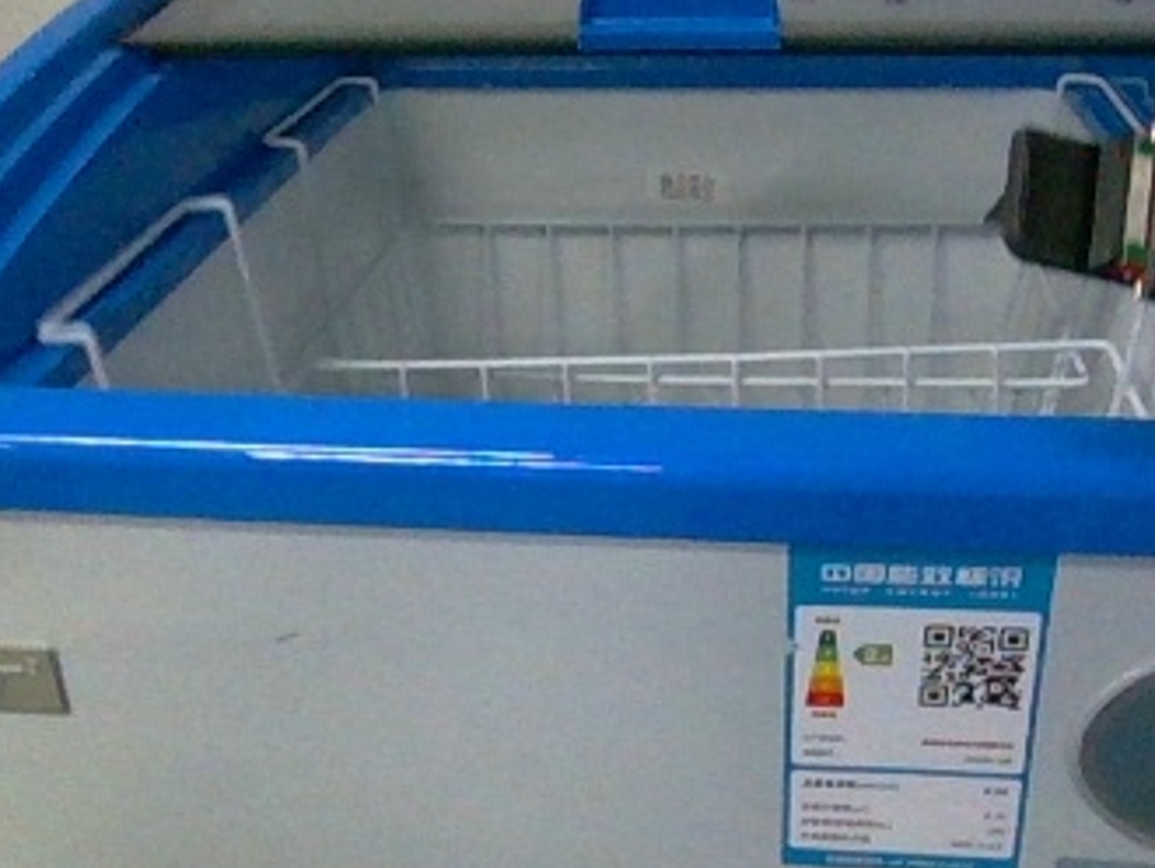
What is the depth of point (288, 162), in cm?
68.6
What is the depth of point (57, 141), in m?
0.53
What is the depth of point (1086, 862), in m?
0.38
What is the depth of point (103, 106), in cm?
56.0
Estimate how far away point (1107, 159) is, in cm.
29.1
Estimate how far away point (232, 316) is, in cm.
63.6
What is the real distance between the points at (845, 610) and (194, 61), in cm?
41.1
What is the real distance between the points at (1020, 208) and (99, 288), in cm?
35.4
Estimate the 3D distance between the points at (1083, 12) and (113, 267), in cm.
37.4
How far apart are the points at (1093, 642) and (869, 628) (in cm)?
5.8
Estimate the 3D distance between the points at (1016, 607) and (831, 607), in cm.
4.8
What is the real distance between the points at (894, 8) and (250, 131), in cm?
47.5
